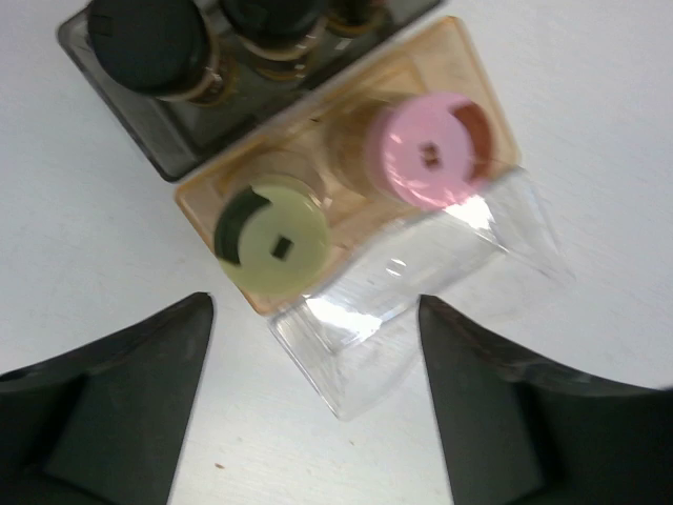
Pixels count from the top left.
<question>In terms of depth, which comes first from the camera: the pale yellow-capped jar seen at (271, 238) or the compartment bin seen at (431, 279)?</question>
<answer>pale yellow-capped jar</answer>
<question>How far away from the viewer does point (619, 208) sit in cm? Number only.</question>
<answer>29.7</answer>
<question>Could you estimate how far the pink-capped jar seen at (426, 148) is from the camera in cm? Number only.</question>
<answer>16.0</answer>
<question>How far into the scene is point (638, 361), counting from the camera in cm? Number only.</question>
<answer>33.7</answer>
